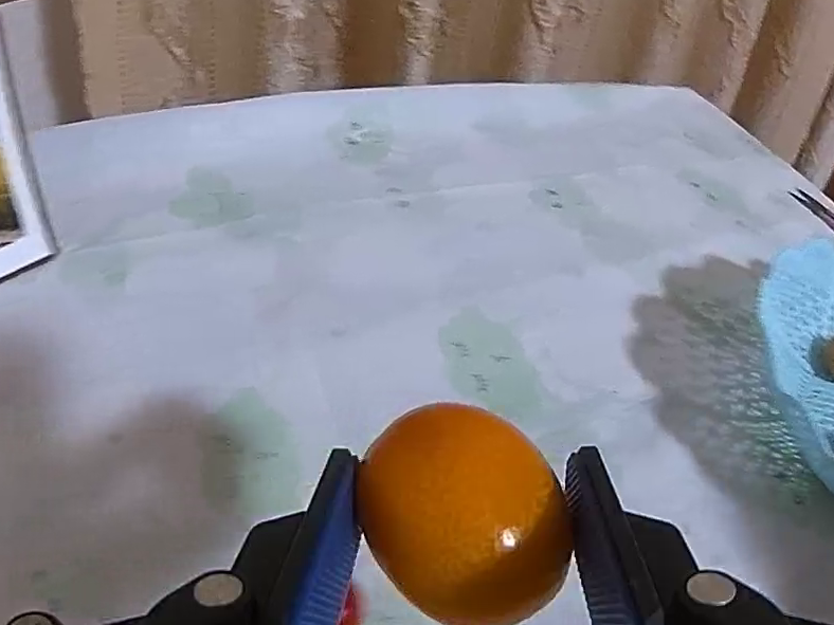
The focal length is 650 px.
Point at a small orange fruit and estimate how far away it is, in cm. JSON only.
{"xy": [461, 506], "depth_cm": 10.1}
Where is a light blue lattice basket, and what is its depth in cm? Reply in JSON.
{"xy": [820, 291], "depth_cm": 35.5}
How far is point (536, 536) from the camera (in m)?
0.102
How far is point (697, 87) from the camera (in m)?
0.913
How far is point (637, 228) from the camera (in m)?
0.425
